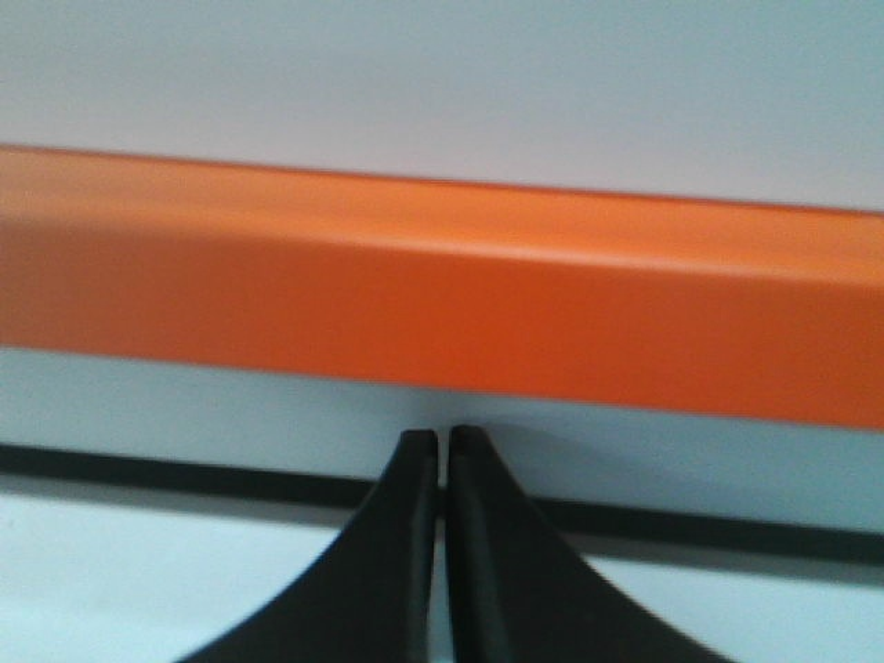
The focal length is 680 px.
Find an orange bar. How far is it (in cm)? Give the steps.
Position in the image: (600, 297)
Edges: (434, 386), (449, 184)
Size in the image = sqrt((449 - 434)**2 + (386 - 184)**2) = 203 px
Actual size ~ 3.1 cm
Distance from the camera = focal length * actual size / size in the image = 680 * 3.1 / 203 = 10.4 cm
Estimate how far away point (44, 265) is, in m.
0.10
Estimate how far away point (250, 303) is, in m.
0.10
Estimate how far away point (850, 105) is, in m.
0.10
